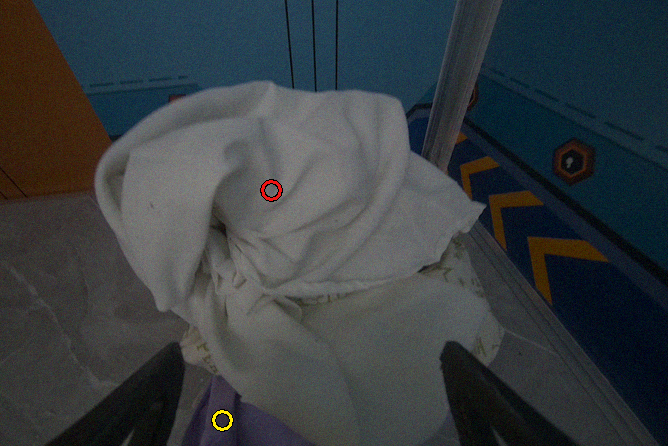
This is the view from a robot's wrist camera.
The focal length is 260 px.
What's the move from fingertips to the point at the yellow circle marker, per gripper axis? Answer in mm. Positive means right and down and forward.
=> (-63, 125, 41)
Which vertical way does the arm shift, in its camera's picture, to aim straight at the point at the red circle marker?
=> up
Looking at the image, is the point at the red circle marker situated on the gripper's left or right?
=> left
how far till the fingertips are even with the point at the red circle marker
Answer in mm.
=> 97
